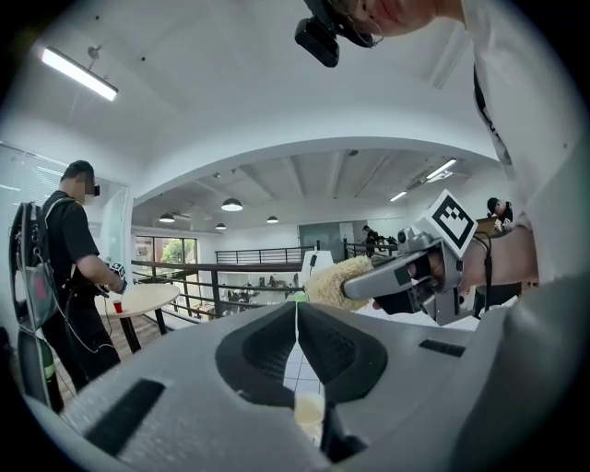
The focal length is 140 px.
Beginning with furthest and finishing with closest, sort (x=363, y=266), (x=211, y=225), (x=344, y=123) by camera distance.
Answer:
1. (x=211, y=225)
2. (x=344, y=123)
3. (x=363, y=266)

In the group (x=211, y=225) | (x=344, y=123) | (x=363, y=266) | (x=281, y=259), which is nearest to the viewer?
(x=363, y=266)

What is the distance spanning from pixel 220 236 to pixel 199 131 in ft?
22.18

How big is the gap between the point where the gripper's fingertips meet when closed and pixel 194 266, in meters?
1.80

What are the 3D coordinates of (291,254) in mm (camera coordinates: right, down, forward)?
(-183, 1061, 7107)

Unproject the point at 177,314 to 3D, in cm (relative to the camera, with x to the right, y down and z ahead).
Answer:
(-171.8, 117.7, 150.0)

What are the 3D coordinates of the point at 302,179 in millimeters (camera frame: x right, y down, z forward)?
(298, -2192, 5305)

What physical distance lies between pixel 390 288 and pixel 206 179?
5270mm

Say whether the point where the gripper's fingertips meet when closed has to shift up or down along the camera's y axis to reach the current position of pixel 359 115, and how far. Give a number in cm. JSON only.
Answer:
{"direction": "up", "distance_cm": 130.8}

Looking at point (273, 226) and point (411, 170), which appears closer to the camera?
point (411, 170)

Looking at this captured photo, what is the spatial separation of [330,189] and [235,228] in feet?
17.26

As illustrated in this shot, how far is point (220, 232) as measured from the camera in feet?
23.23

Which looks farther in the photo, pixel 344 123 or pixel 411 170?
pixel 411 170

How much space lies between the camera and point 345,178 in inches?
199.54

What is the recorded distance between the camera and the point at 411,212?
603.6 centimetres

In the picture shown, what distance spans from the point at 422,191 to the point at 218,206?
32.766ft

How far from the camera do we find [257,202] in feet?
22.16

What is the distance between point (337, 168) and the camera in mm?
4222

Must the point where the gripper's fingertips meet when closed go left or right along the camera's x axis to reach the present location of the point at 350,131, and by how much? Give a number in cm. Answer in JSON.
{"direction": "right", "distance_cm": 54.0}

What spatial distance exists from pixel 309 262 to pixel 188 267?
1.57 metres

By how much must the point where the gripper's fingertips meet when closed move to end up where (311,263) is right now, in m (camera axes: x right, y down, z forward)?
(0.075, 0.098, 0.605)

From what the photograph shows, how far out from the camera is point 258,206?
279.59 inches

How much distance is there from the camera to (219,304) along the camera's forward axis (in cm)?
134.6

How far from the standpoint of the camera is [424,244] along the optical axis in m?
0.15

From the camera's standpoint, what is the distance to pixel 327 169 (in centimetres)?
460.2

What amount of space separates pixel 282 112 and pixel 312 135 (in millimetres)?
518

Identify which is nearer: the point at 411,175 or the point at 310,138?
the point at 310,138
